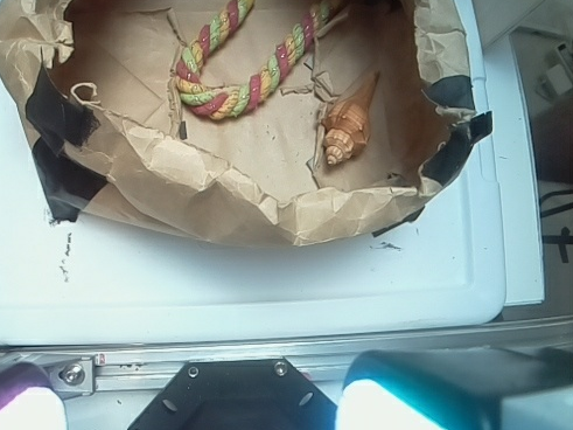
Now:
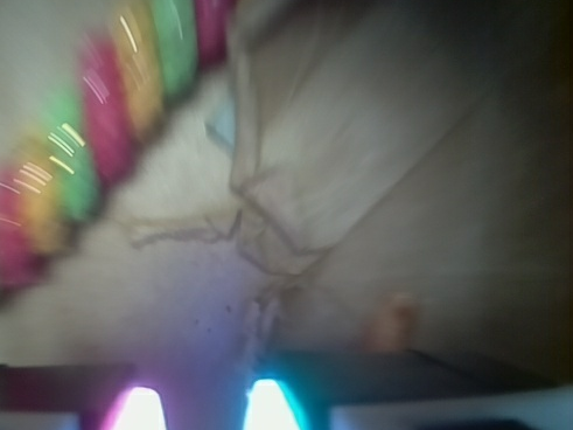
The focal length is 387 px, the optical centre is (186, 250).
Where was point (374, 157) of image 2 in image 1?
[351, 70]
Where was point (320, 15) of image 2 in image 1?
[336, 33]
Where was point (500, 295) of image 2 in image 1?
[390, 109]
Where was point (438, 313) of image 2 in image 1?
[372, 114]
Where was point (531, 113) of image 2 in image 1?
[395, 58]
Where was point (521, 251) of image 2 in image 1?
[396, 96]
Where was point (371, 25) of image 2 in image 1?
[350, 36]
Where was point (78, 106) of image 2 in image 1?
[276, 50]
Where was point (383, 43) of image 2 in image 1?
[353, 40]
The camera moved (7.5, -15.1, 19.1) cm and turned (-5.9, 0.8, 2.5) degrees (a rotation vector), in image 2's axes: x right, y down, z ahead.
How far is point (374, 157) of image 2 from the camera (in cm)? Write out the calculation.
Same point in image 1: (351, 70)
Lens distortion: too large to triangulate
Estimated depth ~ 8.0 cm
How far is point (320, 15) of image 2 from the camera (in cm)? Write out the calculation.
Same point in image 1: (336, 33)
Lens distortion: too large to triangulate
Estimated depth ~ 7.4 cm
